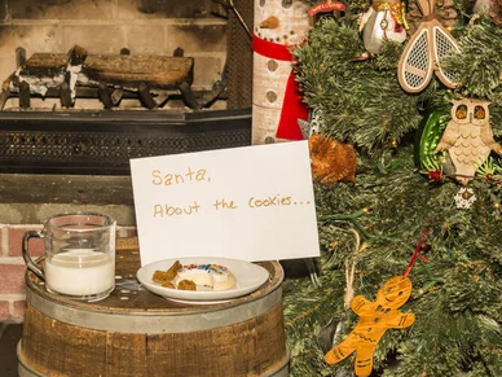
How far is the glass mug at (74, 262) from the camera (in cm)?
242.0
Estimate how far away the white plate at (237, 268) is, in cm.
245.9
